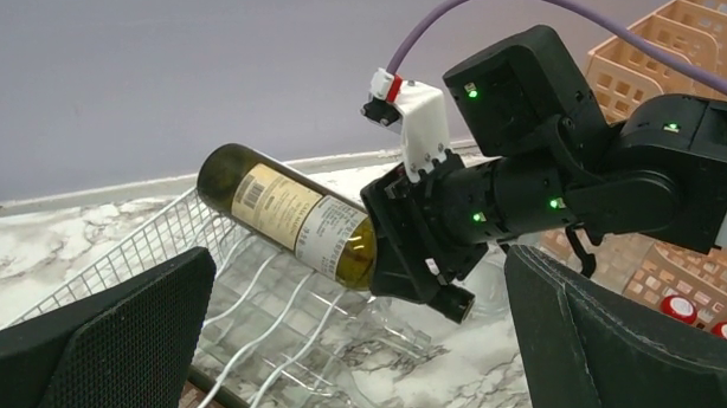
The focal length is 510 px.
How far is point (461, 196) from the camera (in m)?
0.363
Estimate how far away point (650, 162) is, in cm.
26.6
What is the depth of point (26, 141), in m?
0.653
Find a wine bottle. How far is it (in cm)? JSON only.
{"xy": [251, 188], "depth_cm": 48.9}
